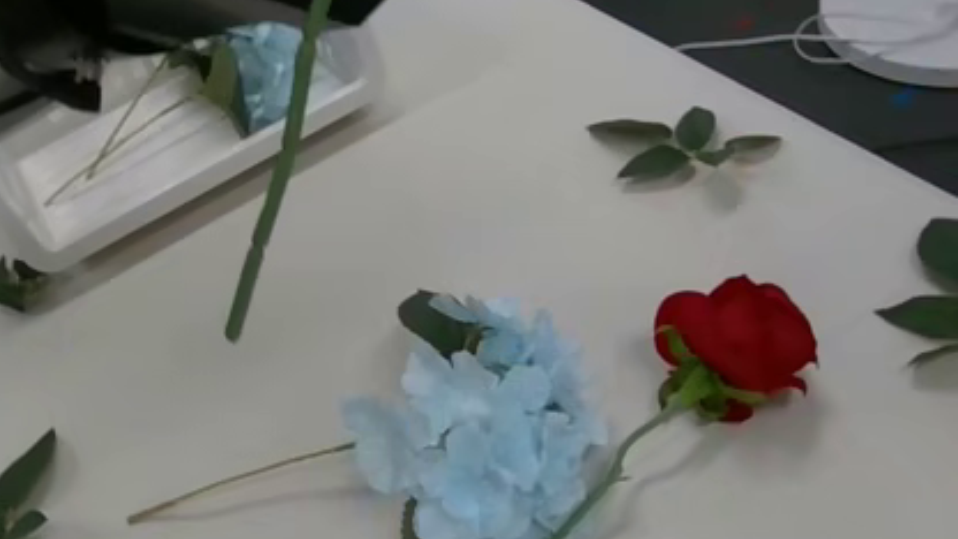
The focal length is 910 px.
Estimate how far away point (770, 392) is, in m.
0.51
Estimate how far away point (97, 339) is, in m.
0.74
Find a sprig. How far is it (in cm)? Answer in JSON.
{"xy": [694, 134], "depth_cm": 70.9}
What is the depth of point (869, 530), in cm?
47.6
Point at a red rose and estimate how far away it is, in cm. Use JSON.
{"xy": [744, 335], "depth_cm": 50.6}
